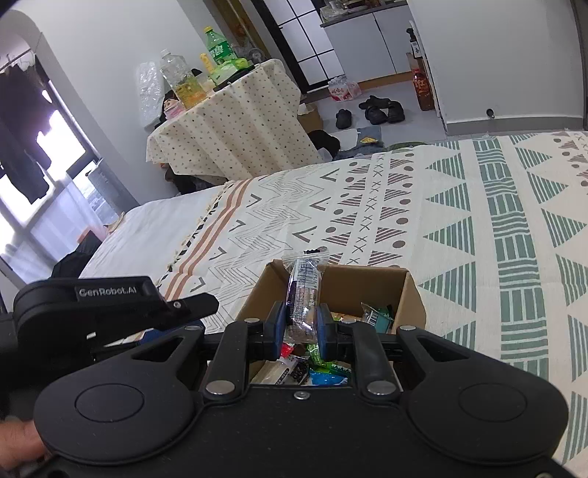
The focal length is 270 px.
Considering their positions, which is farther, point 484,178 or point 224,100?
point 224,100

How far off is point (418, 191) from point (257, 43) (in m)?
3.166

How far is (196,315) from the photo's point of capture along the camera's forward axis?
0.163 metres

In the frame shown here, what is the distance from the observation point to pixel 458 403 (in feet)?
0.153

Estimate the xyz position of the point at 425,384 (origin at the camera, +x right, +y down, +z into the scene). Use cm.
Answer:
(3.0, 3.5, 5.6)

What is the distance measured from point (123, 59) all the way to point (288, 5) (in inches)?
79.30

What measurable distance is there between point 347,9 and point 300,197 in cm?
243.0

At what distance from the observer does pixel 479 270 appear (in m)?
0.271

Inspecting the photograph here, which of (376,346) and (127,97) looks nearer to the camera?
(376,346)

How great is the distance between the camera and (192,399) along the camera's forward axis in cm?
5.2

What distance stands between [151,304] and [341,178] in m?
0.470

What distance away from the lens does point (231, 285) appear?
44.9 cm

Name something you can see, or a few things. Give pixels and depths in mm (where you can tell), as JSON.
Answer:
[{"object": "clear-wrapped snack bar", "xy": [304, 294]}, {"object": "cardboard box", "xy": [413, 294], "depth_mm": 206}]

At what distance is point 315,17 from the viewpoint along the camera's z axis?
2226mm

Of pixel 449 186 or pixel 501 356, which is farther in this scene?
pixel 449 186

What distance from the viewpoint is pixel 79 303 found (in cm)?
9.8

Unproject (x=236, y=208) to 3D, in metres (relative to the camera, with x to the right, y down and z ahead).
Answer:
(-0.160, -0.079, 0.655)

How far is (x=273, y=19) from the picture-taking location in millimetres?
2351
